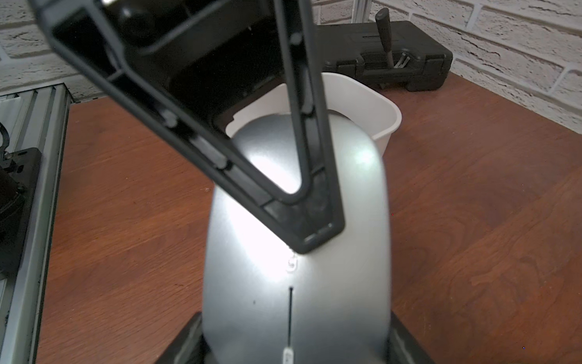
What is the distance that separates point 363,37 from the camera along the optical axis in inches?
19.43

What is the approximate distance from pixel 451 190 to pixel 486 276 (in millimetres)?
102

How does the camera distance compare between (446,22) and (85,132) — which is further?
(446,22)

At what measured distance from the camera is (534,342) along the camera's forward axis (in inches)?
8.34

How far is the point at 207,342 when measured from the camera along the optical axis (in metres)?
0.08

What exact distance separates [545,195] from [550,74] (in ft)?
0.80

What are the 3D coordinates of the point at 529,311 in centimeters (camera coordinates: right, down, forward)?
(20.6, 10.4, 22.8)

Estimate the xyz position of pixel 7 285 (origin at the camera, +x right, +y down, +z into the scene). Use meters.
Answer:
(-0.265, 0.090, 0.249)

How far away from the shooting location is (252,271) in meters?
0.08

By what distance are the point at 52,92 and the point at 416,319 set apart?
665 mm

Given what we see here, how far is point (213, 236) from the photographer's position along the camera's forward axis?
0.275 ft

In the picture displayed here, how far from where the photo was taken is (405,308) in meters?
0.23

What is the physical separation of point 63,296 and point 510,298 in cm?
40.3

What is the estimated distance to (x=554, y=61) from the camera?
41.5 centimetres

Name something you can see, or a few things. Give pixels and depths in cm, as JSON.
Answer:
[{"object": "flat silver mouse", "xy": [295, 269], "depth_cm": 7.4}]

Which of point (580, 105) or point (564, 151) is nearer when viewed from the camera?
point (564, 151)

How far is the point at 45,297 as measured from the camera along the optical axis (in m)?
0.24
